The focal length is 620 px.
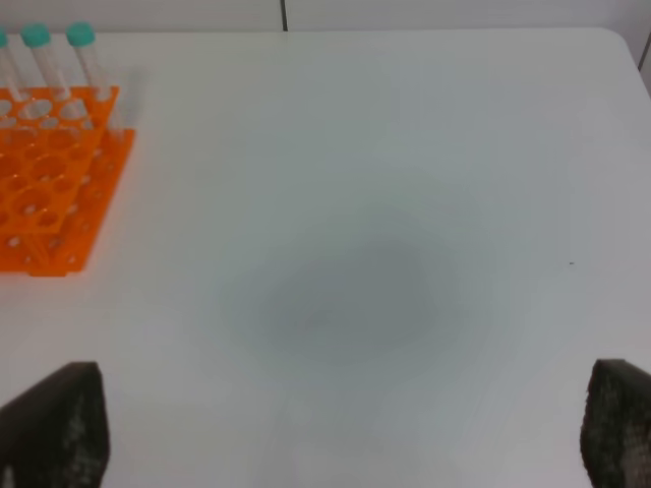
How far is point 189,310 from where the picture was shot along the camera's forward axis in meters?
0.451

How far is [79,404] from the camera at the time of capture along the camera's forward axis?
0.108 m

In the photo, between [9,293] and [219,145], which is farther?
[219,145]

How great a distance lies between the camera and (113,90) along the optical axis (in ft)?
1.739

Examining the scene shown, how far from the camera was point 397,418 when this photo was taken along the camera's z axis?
0.393m

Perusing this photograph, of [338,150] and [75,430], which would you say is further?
[338,150]

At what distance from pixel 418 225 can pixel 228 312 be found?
167 mm

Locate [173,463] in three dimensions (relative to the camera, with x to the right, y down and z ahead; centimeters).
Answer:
(-9.3, 13.2, 37.8)

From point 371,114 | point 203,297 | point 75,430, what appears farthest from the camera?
point 371,114

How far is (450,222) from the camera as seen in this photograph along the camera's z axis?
1.642ft

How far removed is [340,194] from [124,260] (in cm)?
18.2

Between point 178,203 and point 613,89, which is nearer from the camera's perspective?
point 178,203

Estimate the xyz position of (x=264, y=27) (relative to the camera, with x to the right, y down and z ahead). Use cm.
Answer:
(-7.0, -24.0, 69.1)

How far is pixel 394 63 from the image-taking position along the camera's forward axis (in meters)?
0.647

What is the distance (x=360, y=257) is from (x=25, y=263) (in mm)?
254

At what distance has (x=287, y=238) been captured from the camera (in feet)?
1.620

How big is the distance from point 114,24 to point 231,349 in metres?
0.450

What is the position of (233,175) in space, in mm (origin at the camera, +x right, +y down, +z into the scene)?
(-83, -61, 543)

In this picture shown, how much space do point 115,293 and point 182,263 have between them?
5.3 cm

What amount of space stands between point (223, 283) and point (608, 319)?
0.277 metres

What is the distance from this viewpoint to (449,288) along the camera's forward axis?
1.502 feet

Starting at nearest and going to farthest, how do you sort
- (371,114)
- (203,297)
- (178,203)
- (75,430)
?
(75,430)
(203,297)
(178,203)
(371,114)

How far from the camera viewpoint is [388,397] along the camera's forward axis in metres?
0.402
